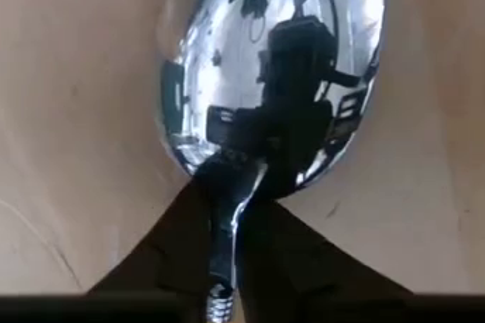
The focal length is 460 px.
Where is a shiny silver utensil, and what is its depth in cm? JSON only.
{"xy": [271, 23], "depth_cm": 8.3}
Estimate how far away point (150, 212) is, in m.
0.113
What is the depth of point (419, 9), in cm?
8.8
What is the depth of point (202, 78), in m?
0.088
